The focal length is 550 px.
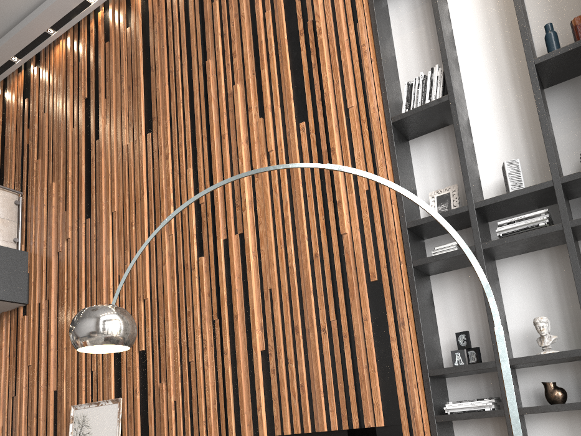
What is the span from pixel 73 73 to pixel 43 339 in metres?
3.02

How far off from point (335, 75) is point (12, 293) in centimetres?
410

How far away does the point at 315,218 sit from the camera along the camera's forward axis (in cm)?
408

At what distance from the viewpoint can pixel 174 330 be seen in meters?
4.56

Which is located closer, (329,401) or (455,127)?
(329,401)

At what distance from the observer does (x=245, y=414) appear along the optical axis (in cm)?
391

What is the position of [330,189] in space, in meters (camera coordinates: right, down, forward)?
(0.29, -0.20, 4.05)

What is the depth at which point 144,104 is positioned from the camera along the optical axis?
560cm

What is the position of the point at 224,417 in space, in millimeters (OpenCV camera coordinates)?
(-510, 1530, 4025)

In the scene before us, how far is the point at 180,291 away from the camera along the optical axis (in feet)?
15.2

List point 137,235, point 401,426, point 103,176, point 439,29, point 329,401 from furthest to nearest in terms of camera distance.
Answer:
point 103,176 → point 137,235 → point 439,29 → point 329,401 → point 401,426

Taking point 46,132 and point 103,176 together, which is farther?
point 46,132

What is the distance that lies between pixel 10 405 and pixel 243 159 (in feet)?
12.4

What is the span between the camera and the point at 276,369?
12.8 feet

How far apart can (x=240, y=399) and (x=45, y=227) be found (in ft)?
11.0

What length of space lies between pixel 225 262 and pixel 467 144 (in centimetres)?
203

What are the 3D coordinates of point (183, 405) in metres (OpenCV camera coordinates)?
(-0.88, 1.54, 4.31)

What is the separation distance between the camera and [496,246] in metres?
3.44

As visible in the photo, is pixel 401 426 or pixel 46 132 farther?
pixel 46 132

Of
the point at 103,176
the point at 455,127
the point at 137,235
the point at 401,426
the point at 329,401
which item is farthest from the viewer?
the point at 103,176

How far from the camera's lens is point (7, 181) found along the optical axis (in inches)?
265

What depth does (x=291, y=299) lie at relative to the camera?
400cm

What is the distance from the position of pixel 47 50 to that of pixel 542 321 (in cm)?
634
